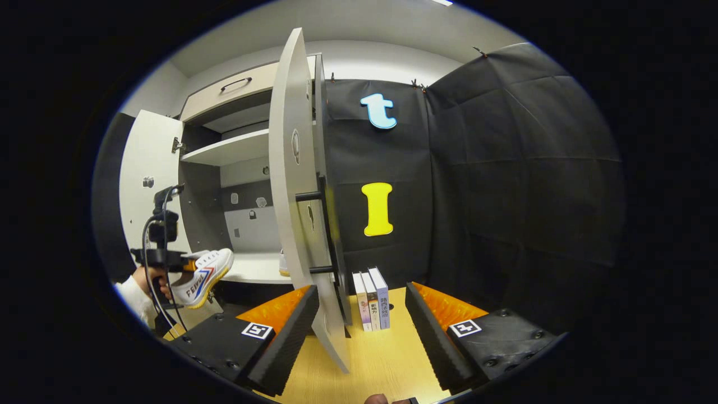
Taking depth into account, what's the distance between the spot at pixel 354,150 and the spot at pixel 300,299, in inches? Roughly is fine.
~36in.
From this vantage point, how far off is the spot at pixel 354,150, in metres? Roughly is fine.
~0.93m.
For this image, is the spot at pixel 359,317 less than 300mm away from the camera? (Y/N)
N.
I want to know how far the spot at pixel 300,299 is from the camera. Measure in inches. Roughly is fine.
~4in.
